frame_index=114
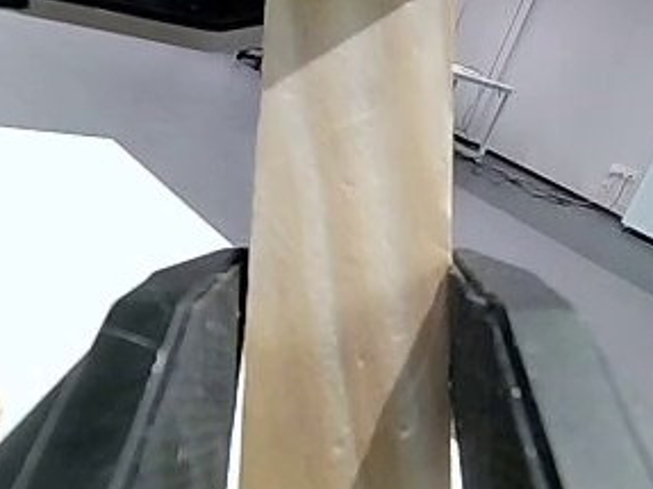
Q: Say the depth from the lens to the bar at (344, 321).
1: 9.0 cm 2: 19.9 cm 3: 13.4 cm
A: 1: 9.0 cm
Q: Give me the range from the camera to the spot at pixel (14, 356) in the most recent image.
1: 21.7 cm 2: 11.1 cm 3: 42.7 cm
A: 3: 42.7 cm
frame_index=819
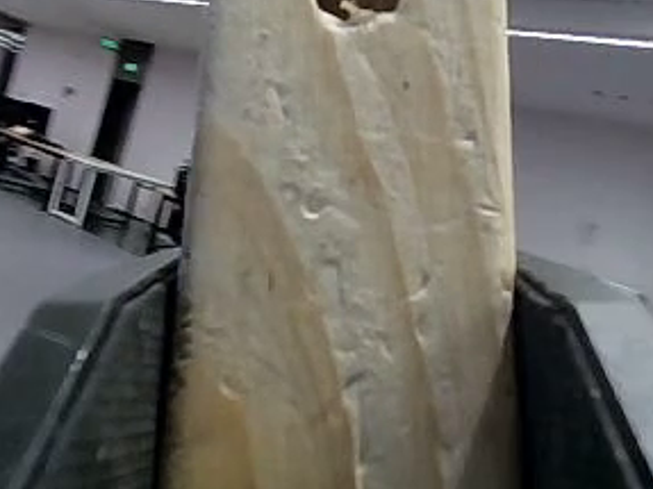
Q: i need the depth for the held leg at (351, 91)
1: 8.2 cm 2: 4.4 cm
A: 1: 8.2 cm
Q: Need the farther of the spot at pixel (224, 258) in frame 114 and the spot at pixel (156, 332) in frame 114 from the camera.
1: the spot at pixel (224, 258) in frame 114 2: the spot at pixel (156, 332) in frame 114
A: 1: the spot at pixel (224, 258) in frame 114
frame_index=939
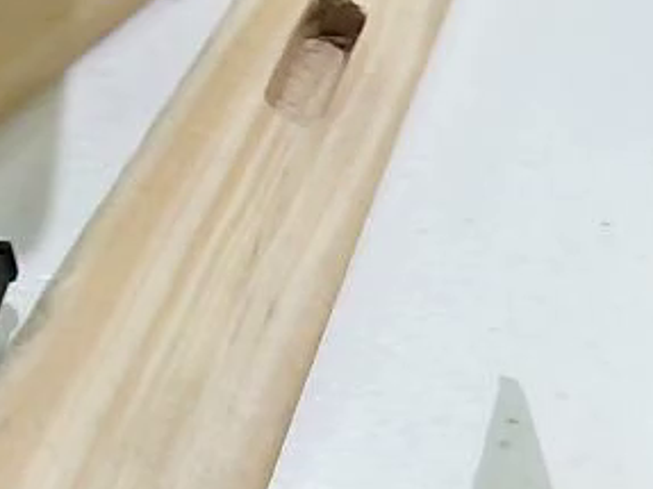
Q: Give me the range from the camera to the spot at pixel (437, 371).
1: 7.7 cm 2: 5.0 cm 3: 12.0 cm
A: 3: 12.0 cm
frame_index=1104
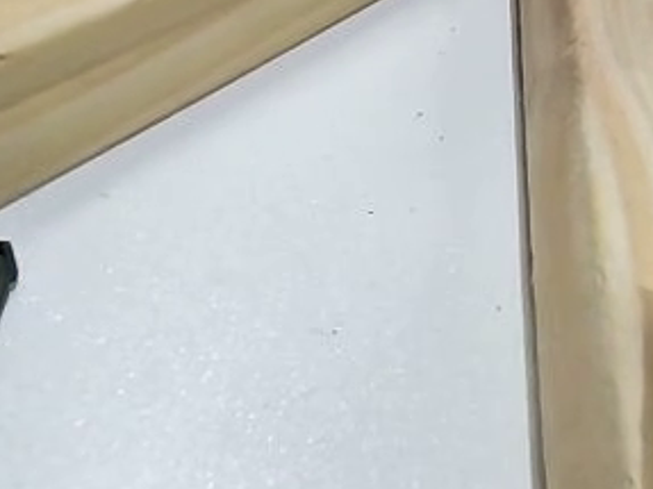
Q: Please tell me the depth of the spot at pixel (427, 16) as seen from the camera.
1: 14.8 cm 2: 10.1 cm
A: 1: 14.8 cm
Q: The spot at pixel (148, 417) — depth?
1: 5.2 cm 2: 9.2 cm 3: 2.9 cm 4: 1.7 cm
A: 2: 9.2 cm
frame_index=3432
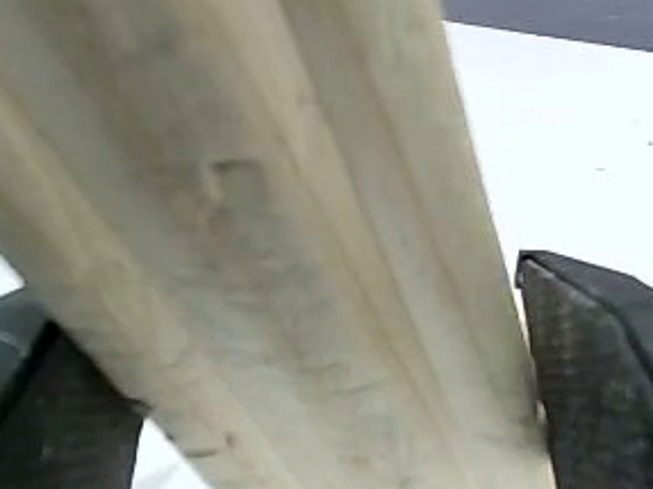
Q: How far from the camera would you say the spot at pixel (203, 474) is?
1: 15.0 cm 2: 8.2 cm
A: 2: 8.2 cm
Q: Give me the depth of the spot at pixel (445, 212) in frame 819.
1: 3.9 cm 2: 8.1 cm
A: 2: 8.1 cm
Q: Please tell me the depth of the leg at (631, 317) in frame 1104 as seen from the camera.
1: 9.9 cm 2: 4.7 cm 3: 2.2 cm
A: 1: 9.9 cm
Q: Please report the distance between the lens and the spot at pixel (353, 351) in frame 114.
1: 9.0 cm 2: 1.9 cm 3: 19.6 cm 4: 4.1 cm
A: 1: 9.0 cm
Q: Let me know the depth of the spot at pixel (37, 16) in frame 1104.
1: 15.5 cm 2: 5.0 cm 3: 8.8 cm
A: 3: 8.8 cm
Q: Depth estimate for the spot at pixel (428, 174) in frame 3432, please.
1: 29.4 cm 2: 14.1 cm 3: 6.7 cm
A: 3: 6.7 cm
